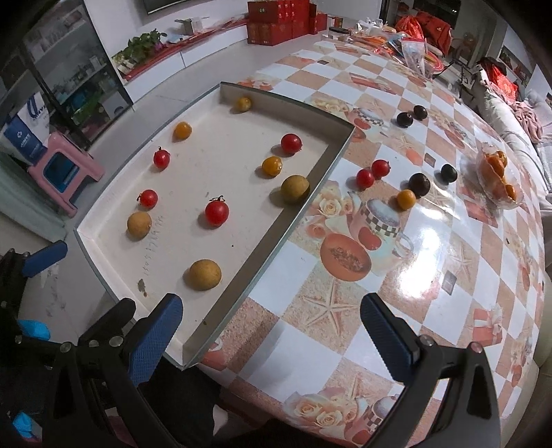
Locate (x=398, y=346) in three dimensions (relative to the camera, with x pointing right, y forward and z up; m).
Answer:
(0.051, 0.064, -0.044)

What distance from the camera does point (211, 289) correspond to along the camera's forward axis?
17.5 cm

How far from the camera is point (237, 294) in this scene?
17.4 centimetres

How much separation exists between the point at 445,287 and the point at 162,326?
10.17 inches

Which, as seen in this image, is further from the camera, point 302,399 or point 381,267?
point 381,267

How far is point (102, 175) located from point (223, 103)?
120.9 cm

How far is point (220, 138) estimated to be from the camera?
0.243 meters

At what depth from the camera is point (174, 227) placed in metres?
0.198

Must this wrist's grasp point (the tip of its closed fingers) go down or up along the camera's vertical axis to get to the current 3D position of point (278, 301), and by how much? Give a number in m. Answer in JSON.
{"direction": "down", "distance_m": 0.019}

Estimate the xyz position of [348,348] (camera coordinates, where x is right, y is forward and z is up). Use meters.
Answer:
(0.067, 0.157, -0.099)

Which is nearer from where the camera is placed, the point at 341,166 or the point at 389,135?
the point at 341,166

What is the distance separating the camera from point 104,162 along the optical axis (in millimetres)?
1011

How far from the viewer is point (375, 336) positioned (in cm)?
8.5

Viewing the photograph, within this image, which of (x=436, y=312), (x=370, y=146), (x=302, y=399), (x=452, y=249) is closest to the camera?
(x=302, y=399)

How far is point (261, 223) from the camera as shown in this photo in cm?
19.8

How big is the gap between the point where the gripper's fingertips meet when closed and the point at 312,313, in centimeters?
6.2

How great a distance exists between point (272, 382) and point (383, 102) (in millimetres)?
430

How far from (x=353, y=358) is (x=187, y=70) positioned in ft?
6.888

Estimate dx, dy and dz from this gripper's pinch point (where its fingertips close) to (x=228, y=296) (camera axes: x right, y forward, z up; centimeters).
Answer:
(-3.7, 4.4, -1.5)

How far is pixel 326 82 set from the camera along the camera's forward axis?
0.981ft

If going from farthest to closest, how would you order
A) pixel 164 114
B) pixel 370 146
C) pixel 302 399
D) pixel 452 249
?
pixel 164 114, pixel 370 146, pixel 452 249, pixel 302 399

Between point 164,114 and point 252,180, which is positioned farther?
point 164,114

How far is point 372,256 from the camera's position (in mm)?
189

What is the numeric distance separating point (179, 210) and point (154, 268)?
0.065 metres

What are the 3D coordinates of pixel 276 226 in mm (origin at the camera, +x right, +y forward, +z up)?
(6, 196, 9)

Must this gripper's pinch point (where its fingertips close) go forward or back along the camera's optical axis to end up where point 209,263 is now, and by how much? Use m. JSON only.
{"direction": "forward", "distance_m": 0.034}
